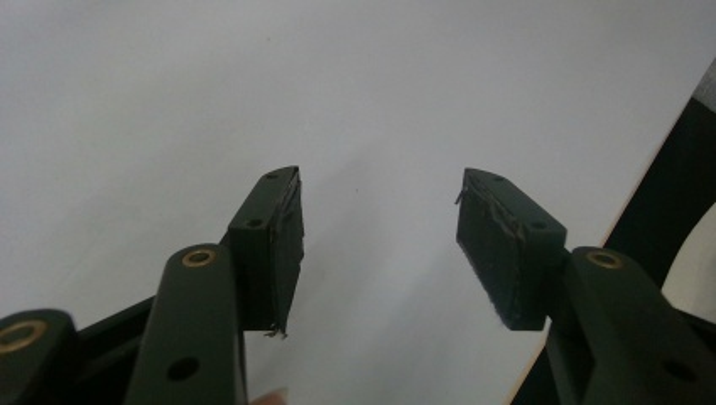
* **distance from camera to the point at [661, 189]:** 20.7 cm.
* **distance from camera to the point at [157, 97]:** 15.6 cm.
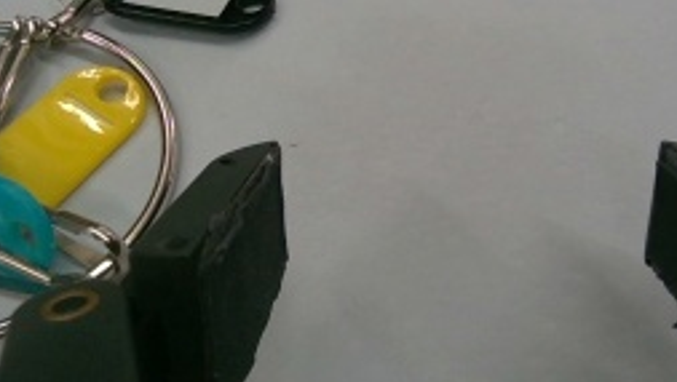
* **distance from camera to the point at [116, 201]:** 13.6 cm.
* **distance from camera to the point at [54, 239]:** 12.4 cm.
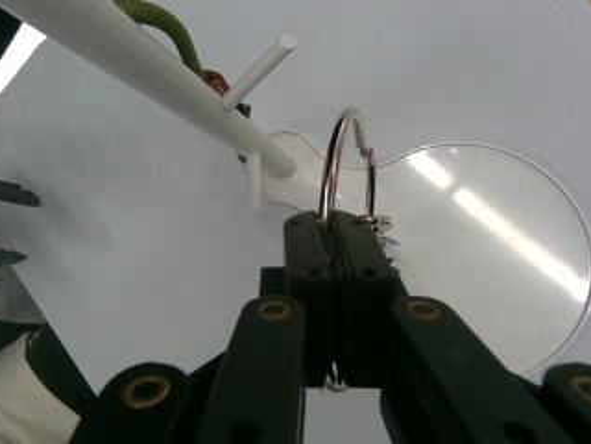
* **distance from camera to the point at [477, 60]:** 29.4 cm.
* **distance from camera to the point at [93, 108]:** 39.5 cm.
